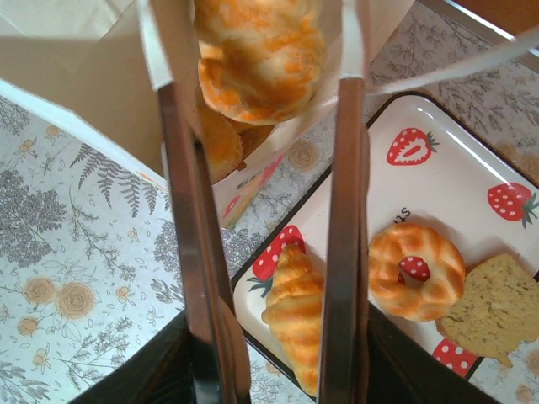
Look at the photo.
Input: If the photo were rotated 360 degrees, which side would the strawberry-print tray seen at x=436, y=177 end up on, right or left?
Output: right
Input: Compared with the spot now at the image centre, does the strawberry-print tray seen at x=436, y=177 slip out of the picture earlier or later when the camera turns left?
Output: earlier
